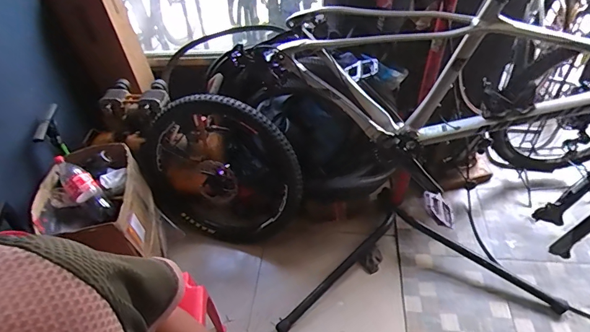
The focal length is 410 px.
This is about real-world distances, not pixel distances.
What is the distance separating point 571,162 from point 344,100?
4.714 ft

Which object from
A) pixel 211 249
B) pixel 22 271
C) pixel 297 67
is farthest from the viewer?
pixel 211 249

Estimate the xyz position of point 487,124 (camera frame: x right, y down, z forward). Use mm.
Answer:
(493, -106, 1045)

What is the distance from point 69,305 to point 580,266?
1.903m

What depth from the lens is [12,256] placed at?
204 mm

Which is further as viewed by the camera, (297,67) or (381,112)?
(381,112)

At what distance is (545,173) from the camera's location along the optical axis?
1916 mm

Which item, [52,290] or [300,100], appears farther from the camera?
[300,100]

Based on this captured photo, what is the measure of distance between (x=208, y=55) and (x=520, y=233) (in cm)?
157.9

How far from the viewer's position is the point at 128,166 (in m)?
1.486

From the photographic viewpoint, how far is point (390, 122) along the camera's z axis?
3.766 ft

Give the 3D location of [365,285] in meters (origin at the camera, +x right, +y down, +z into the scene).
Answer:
(0.277, 0.472, 1.608)

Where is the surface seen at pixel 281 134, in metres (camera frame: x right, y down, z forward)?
(-0.048, -0.112, 1.459)

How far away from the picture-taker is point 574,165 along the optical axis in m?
1.862

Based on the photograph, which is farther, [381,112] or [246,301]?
[246,301]

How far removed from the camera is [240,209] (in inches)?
73.51

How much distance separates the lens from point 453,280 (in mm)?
1628

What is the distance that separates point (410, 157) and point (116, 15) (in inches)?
48.81

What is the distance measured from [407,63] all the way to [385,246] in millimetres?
761

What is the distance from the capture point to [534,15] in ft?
7.552

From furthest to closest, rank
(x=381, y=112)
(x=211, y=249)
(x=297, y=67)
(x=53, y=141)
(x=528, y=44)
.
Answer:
1. (x=528, y=44)
2. (x=211, y=249)
3. (x=53, y=141)
4. (x=381, y=112)
5. (x=297, y=67)

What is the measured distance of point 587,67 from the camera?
6.060 feet

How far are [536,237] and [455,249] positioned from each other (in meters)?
0.348
